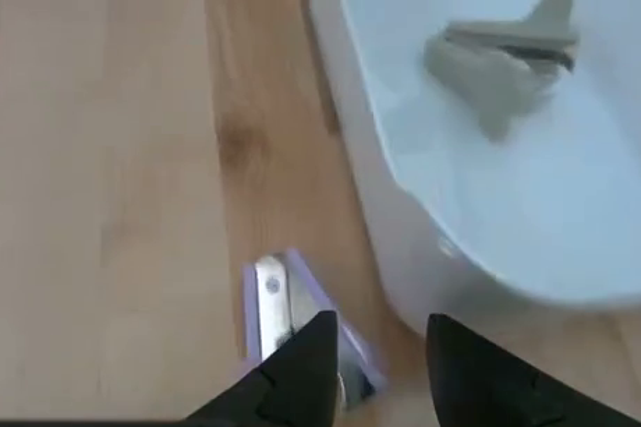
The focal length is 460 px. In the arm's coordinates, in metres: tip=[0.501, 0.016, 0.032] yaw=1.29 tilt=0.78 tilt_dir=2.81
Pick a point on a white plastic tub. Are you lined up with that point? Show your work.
White plastic tub: pixel (611, 211)
Spot straight below the gripper: (369, 363)
Gap right in the image ~ 0.095 m
Gap up in the image ~ 0.059 m
Image right, in the arm's axes = (cos(yaw), sin(yaw)) = (cos(1.29), sin(1.29)) = (0.277, 0.961)
Image up, in the arm's axes = (-sin(yaw), cos(yaw)) = (-0.961, 0.277)
Move = gap right * image right + gap up * image up = 0.095 * (0.277, 0.961) + 0.059 * (-0.961, 0.277) = (-0.030, 0.108) m
Goal = tip + move = (0.501, 0.016) + (-0.030, 0.108) = (0.471, 0.124) m
Length of the move = sqrt((-0.030)**2 + 0.108**2) = 0.112 m
Lined up (within 0.02 m)? 0.112 >= 0.02, so no
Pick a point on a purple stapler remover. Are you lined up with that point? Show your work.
Purple stapler remover: pixel (286, 297)
Spot straight below the gripper: (369, 363)
Gap right in the image ~ -0.026 m
Gap up in the image ~ 0.018 m
Image right, in the arm's axes = (cos(yaw), sin(yaw)) = (cos(1.29), sin(1.29)) = (0.277, 0.961)
Image up, in the arm's axes = (-sin(yaw), cos(yaw)) = (-0.961, 0.277)
Move = gap right * image right + gap up * image up = -0.026 * (0.277, 0.961) + 0.018 * (-0.961, 0.277) = (-0.024, -0.020) m
Goal = tip + move = (0.501, 0.016) + (-0.024, -0.020) = (0.477, -0.004) m
Length of the move = sqrt((-0.024)**2 + (-0.020)**2) = 0.031 m
Lined up (within 0.02 m)? 0.031 >= 0.02, so no
